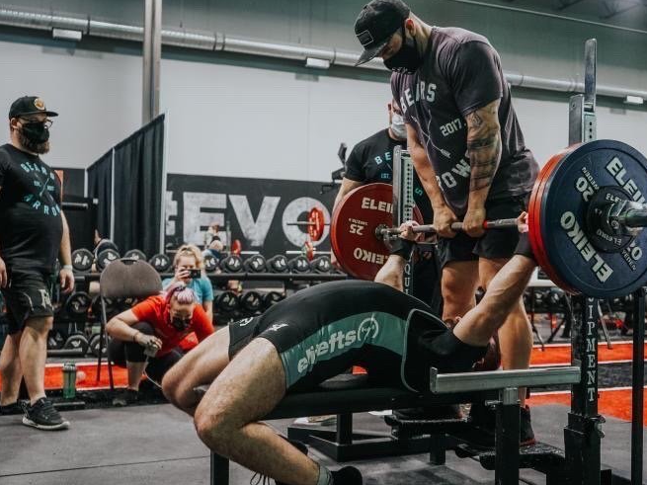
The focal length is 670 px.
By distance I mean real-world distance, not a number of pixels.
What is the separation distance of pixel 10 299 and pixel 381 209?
1.67 metres

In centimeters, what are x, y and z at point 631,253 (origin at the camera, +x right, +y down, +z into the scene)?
(80, 3, 173)

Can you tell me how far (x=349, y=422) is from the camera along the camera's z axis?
7.91 ft

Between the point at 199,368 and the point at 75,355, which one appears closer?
the point at 199,368

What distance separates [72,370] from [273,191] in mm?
5989

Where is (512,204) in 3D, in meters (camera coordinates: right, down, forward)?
(0.60, -0.12, 2.12)

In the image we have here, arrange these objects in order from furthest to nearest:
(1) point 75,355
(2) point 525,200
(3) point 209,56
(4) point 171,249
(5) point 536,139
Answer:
(5) point 536,139 > (3) point 209,56 > (4) point 171,249 > (1) point 75,355 > (2) point 525,200

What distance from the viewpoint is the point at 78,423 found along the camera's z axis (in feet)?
9.98

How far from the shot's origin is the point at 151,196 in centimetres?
609

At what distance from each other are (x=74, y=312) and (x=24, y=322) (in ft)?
6.91

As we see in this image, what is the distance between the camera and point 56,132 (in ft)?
27.1

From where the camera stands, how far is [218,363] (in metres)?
1.84

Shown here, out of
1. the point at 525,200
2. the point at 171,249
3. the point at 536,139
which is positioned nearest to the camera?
the point at 525,200

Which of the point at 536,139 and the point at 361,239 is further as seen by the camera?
the point at 536,139

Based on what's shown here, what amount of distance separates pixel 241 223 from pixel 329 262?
2.94 m

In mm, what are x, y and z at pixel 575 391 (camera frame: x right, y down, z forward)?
(673, 399, 1775)

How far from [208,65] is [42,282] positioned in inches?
256

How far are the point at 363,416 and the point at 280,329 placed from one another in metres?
1.77

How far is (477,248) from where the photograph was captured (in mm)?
2165

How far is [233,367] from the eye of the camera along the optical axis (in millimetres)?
1560

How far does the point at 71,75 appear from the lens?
8381mm

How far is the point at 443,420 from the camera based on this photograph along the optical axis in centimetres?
209

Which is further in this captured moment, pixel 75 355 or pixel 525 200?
pixel 75 355
